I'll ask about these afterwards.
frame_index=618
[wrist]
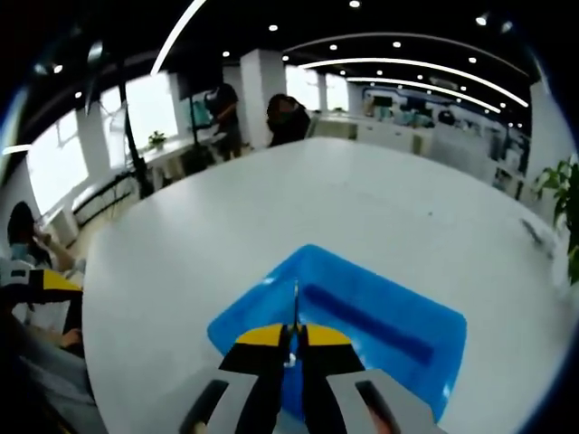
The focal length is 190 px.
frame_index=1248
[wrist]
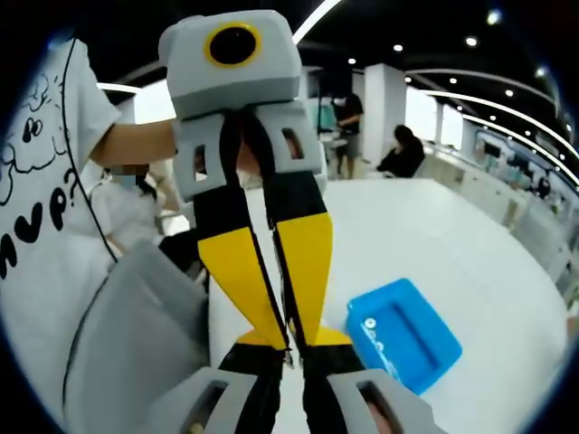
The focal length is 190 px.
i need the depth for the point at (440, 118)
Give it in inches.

131.1 inches.

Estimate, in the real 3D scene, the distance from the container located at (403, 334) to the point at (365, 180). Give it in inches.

About 28.2 inches apart.

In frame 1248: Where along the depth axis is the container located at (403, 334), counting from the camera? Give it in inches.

Around 9.3 inches.

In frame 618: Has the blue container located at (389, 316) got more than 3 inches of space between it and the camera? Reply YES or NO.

YES

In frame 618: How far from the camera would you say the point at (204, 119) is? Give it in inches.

It's about 53.2 inches away.

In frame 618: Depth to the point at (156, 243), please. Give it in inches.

Somewhere near 11.4 inches.

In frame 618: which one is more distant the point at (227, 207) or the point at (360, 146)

The point at (360, 146), I'd say.

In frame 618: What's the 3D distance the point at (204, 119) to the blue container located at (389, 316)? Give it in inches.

The distance is about 71.2 inches.

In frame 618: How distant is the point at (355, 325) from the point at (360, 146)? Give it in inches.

That's roughly 31.6 inches.

